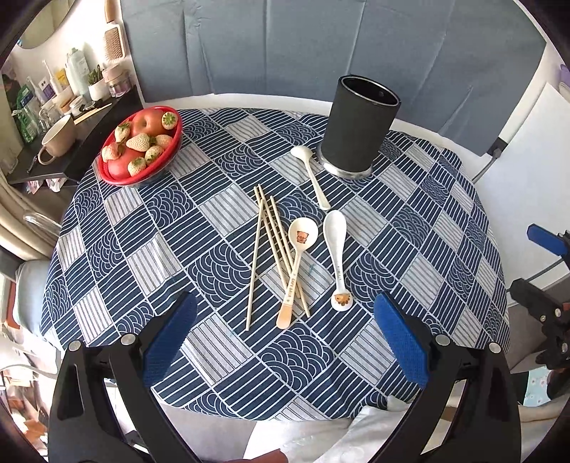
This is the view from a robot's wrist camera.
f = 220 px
> Quick one: depth of the plain white spoon @ (312, 175) in centimetres?
~36.6 centimeters
> Checking: how far is the black cylindrical holder @ (360, 125) from my camera right now in centimetres?
~27.3 centimeters
> distance camera the surface at (203, 323)
Report lengths in centimetres.
~25.0 centimeters
> Of the blue patterned cloth @ (410, 232) and the surface at (324, 395), which lies nearer to the camera?
the surface at (324, 395)
> closer one? the surface at (459, 209) / the surface at (249, 352)
the surface at (249, 352)
> Let me know the depth of the surface at (141, 355). Report lengths in centimetres.
~5.7 centimeters
